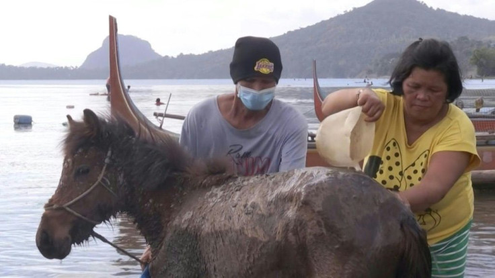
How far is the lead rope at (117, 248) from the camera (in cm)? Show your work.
Endpoints: (91, 232), (145, 263)
Physical size ~ 28.2 cm
Size in pixels = sqrt((145 - 91)**2 + (263 - 232)**2) = 62 px
Focal length ~ 680 px
Depth = focal length * physical size / size in pixels = 680 * 28.2 / 62 = 309.3 cm
